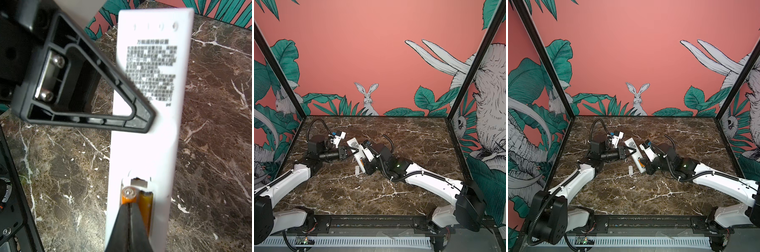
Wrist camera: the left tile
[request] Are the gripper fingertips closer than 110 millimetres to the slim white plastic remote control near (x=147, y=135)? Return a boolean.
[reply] True
